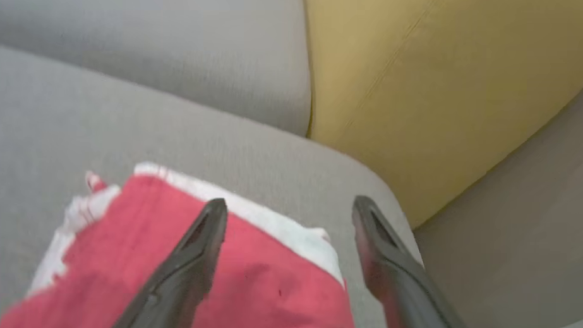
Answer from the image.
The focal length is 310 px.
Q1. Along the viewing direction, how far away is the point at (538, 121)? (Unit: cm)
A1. 45.5 cm

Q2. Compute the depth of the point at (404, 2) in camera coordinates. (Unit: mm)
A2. 423 mm

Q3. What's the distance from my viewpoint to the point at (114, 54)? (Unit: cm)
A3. 42.6 cm

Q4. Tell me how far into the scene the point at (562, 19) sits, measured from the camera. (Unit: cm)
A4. 38.2 cm

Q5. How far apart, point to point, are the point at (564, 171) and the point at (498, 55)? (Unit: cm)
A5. 22.2 cm

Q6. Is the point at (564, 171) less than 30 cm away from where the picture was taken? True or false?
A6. false

